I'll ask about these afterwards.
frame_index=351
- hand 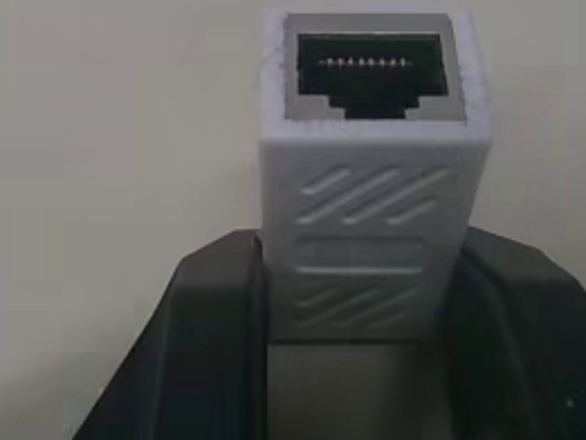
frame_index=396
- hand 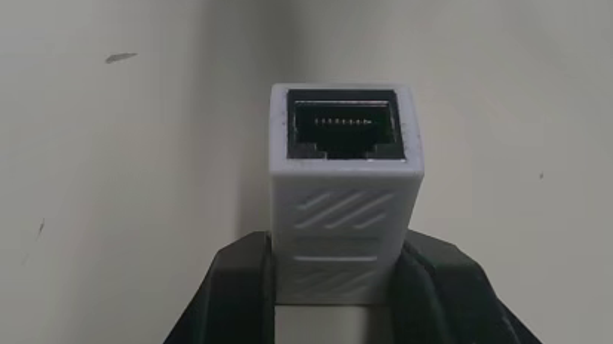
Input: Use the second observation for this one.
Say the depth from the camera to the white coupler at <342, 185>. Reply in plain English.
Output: The white coupler at <342, 185> sits about 77mm away.
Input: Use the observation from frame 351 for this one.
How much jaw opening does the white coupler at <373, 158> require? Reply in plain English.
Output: I'd put it at 19mm.
